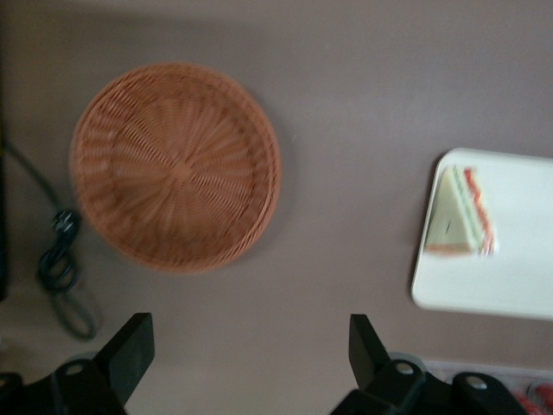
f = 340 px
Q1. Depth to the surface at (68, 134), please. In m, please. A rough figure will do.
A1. 0.51 m from the camera.

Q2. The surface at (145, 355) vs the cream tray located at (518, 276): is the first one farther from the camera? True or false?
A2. false

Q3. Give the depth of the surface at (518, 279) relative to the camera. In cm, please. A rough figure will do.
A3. About 57 cm from the camera.

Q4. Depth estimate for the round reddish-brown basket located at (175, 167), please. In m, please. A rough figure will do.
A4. Around 0.51 m.

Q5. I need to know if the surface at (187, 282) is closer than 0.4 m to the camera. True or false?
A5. false

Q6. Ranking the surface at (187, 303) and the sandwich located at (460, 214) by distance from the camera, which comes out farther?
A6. That would be the surface at (187, 303).

